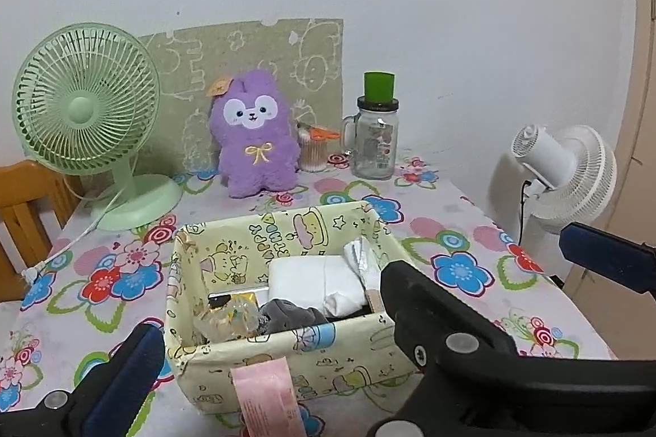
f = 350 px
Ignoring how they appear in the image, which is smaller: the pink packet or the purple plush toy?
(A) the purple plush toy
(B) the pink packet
B
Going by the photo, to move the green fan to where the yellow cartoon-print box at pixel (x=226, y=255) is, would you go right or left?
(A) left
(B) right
B
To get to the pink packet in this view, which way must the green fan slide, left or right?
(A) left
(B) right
B
